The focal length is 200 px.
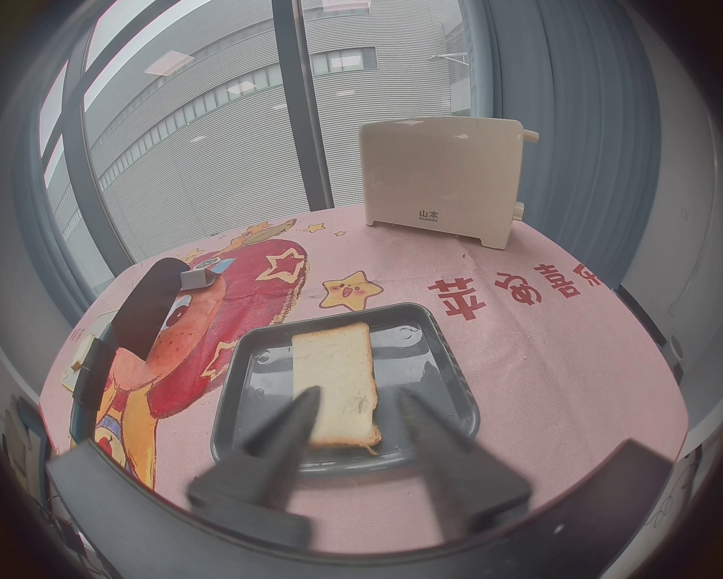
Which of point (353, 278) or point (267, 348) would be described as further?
point (353, 278)

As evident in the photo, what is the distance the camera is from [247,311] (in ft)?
0.61

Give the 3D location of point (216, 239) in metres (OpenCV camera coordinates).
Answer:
(-0.352, -0.124, 0.401)

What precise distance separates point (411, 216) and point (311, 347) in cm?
22.2

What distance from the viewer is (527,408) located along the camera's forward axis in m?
0.09

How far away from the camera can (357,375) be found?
112 millimetres

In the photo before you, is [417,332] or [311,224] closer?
[417,332]

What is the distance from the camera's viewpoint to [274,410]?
108 mm

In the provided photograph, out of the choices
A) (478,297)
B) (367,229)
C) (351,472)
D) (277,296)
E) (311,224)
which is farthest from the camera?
(311,224)

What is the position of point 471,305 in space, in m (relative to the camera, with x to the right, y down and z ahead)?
(0.097, 0.013, 0.160)

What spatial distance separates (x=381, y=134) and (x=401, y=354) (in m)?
0.26

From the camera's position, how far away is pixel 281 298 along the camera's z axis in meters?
0.20

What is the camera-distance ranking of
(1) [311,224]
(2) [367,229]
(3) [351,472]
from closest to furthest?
(3) [351,472]
(2) [367,229]
(1) [311,224]

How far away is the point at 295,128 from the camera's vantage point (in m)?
0.49

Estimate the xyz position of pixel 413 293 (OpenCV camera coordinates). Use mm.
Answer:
(48, 3, 181)

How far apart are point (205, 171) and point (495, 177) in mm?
1045

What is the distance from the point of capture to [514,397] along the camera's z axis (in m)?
0.10

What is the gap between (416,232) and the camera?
11.00 inches

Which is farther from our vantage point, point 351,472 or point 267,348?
point 267,348

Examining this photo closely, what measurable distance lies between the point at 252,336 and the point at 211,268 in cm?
22.1

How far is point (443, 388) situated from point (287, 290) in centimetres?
17.3

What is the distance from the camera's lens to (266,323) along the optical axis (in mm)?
172

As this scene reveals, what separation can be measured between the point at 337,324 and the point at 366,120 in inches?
30.59
